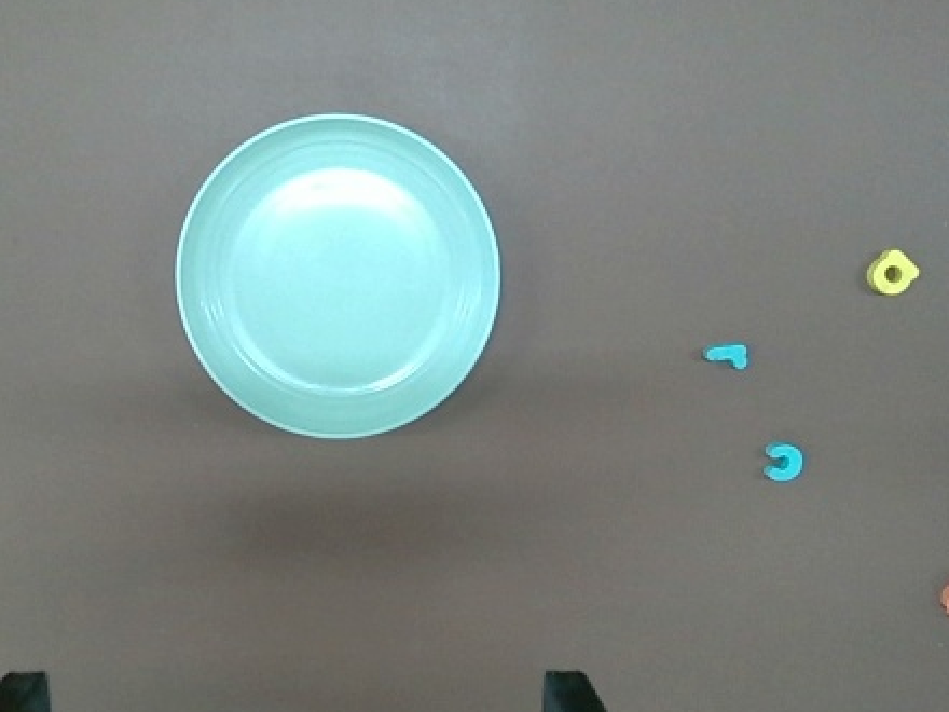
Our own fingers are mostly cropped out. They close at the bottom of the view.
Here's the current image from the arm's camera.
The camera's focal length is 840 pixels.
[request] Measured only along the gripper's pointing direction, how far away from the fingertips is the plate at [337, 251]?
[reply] Approx. 37.2 cm
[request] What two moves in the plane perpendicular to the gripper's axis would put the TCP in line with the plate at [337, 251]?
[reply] Right by 0.1 cm, up by 10.7 cm
